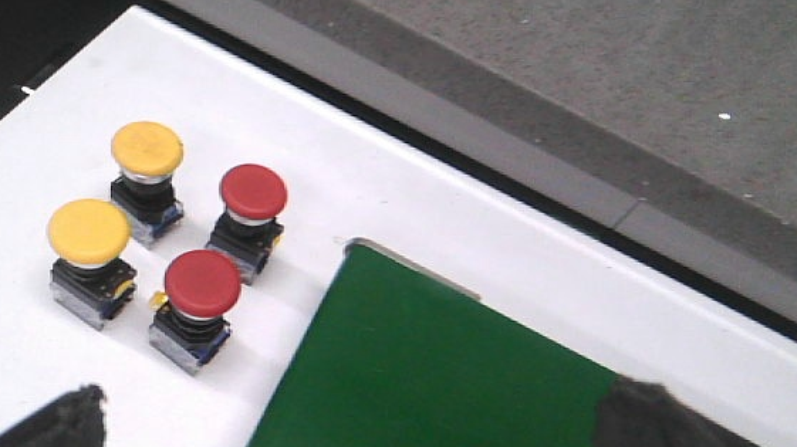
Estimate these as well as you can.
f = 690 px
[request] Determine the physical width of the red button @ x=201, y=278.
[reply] 3.6 centimetres
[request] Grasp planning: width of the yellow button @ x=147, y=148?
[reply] 3.7 centimetres
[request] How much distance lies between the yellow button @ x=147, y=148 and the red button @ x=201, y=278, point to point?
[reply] 8.8 centimetres
